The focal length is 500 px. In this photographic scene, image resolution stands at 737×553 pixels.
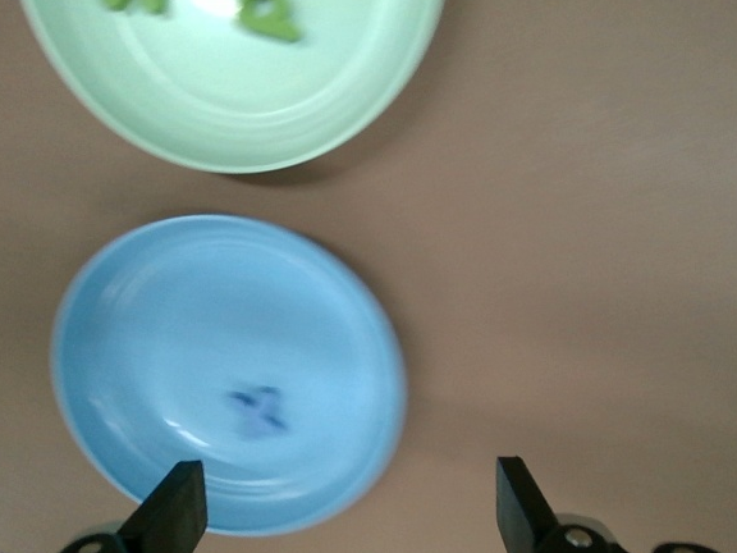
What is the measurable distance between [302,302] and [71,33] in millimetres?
175

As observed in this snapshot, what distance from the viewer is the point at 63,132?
0.920 feet

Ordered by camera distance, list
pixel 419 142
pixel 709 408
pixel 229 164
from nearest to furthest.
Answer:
pixel 229 164
pixel 419 142
pixel 709 408

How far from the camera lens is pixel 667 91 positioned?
0.249 m

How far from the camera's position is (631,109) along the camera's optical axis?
252mm

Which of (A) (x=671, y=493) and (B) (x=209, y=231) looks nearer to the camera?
(B) (x=209, y=231)

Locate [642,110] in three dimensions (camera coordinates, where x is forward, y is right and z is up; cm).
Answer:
(25.2, 14.3, 8.6)

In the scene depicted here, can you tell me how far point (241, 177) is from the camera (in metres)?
0.278

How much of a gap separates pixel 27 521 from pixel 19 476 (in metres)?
0.035

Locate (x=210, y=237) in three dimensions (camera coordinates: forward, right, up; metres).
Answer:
(0.276, -0.087, 0.021)

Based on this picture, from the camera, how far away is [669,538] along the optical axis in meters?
0.308

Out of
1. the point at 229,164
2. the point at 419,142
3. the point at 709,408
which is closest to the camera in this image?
the point at 229,164

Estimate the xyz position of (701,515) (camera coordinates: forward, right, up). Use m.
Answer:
(0.302, 0.212, -0.152)

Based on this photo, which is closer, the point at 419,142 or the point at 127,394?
the point at 419,142

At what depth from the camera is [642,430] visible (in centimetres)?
29.2

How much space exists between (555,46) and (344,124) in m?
0.115

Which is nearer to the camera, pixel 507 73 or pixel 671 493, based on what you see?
pixel 507 73

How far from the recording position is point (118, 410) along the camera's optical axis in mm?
306

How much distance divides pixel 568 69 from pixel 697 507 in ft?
0.913

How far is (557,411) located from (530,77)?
0.191 m

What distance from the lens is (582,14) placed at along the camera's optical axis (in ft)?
0.802

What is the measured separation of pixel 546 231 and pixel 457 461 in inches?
6.00

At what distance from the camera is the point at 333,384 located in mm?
297
